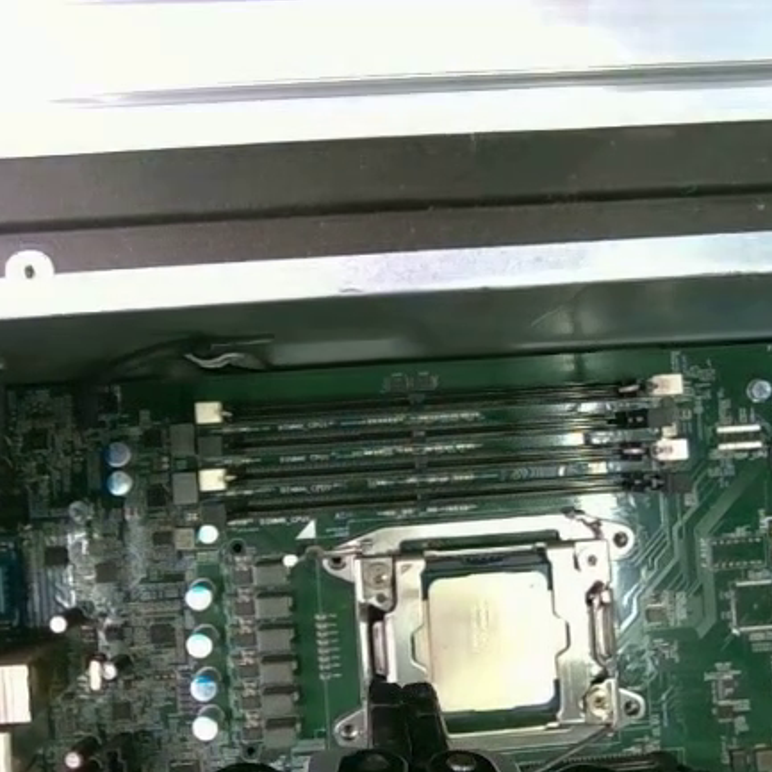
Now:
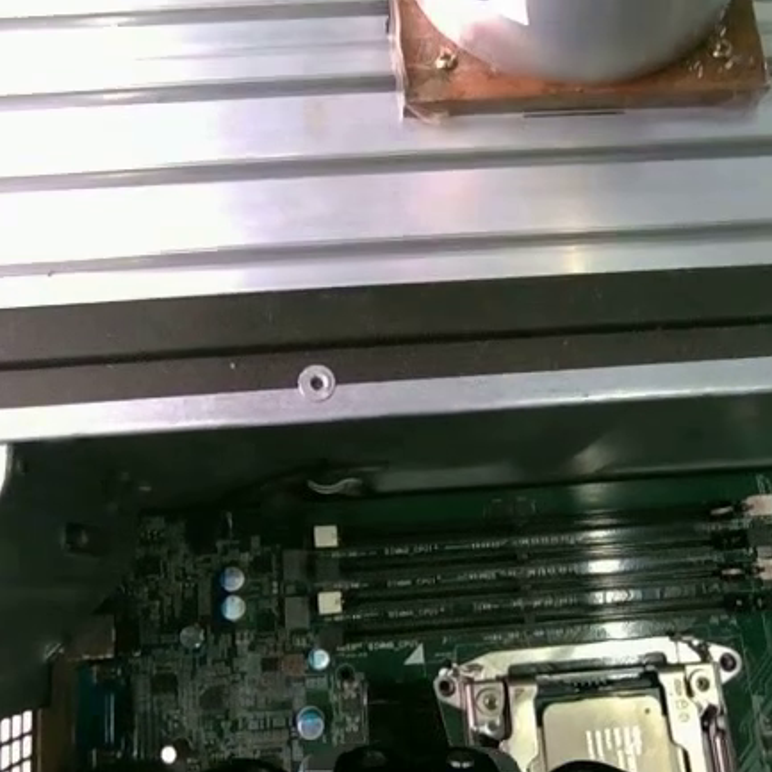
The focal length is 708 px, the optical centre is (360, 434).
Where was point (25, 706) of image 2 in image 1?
out of view
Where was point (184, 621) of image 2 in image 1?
[73, 495]
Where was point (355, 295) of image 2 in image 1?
[69, 164]
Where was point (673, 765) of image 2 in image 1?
[553, 637]
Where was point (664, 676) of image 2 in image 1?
[552, 552]
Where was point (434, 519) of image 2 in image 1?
[329, 394]
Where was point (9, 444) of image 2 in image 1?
out of view
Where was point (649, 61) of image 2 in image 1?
out of view
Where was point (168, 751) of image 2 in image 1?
[58, 620]
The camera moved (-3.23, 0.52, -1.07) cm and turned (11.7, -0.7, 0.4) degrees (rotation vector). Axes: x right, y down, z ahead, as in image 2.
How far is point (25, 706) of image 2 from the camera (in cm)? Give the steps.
In image 1: out of view, so can't triangulate
Depth ≈ 18.6 cm
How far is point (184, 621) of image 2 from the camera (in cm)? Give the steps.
In image 1: (73, 495)
Lens distortion: small
With the camera's turn undone = (73, 495) rotated by (-11.7, 0.7, -0.4) degrees = (73, 647)
Shift in x = 73 - 184 = -111 px
Pixels from centre = 73 - 360 = -287 px
Depth = (focal length * move right - pixels from centre * move ahead) / shift = (708 * (-3.23) - (-287) * (-1.07)) / (-111) = (-2286.84 - 307.09) / (-111) = -2593.93 / (-111) = 23.4 cm
